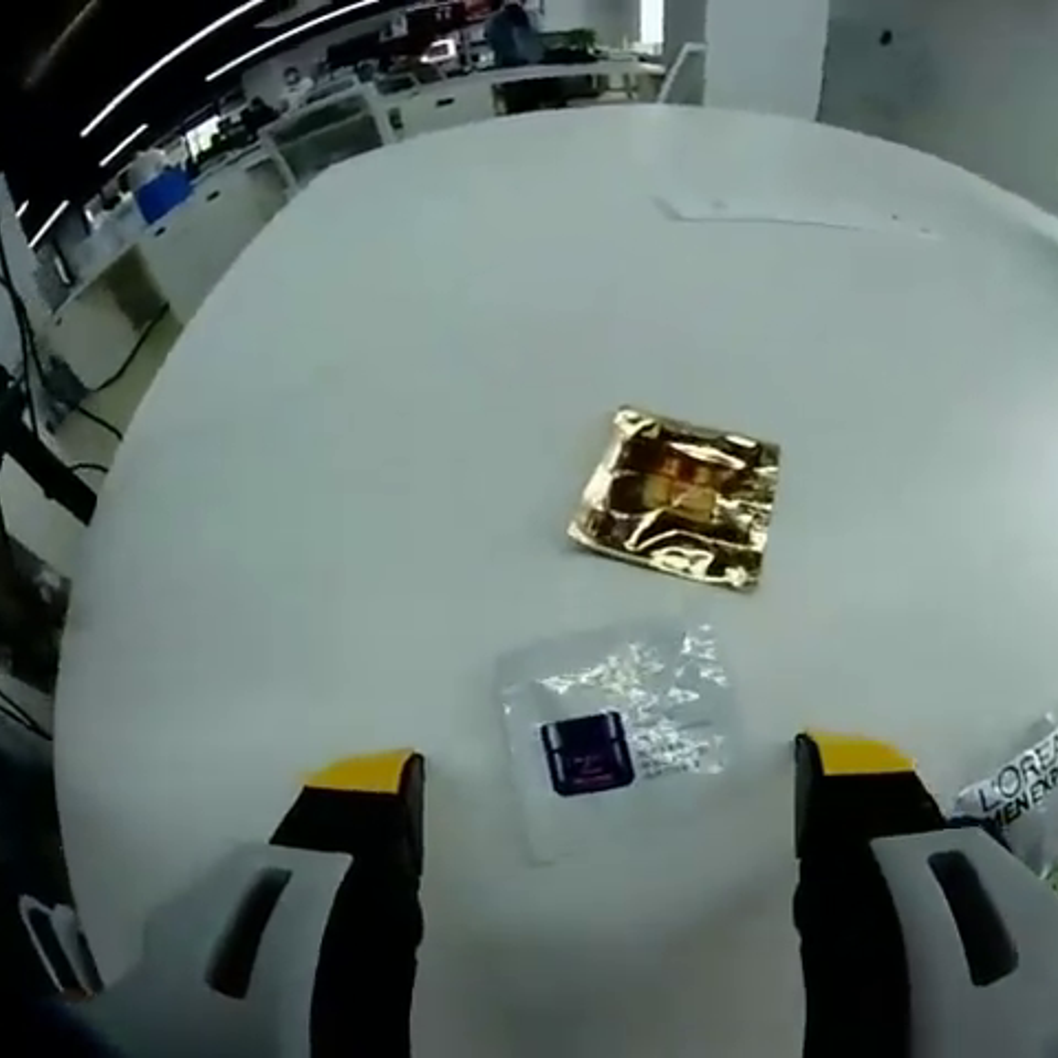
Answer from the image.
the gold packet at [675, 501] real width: 0.063 m
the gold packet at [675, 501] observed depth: 0.156 m
